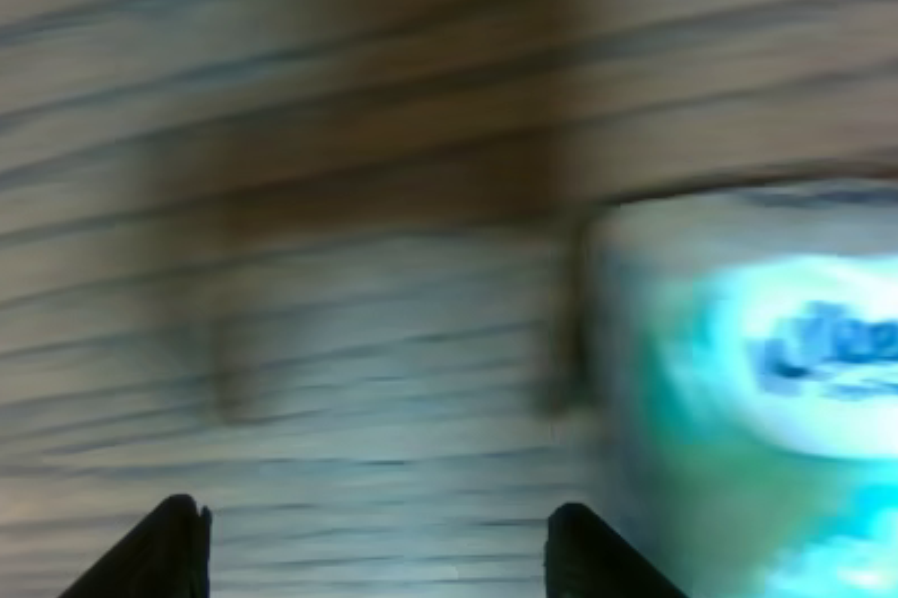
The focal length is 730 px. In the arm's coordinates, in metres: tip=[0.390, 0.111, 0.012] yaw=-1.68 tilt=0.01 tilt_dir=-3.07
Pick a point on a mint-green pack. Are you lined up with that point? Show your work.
Mint-green pack: pixel (863, 326)
Going straight down, the gripper lands at: (397, 449)
Error right in the image ~ 0.056 m
Error up in the image ~ 0.027 m
Image right, in the arm's axes = (cos(yaw), sin(yaw)) = (cos(-1.68), sin(-1.68)) = (-0.109, -0.994)
Image up, in the arm's axes = (-sin(yaw), cos(yaw)) = (0.994, -0.109)
Move = error right * image right + error up * image up = 0.056 * (-0.109, -0.994) + 0.027 * (0.994, -0.109) = (0.021, -0.059) m
Target = tip + move = (0.390, 0.111) + (0.021, -0.059) = (0.411, 0.052) m
Length of the move = sqrt(0.021**2 + (-0.059)**2) = 0.063 m
Lined up (within 0.02 m)? 0.063 >= 0.02, so no
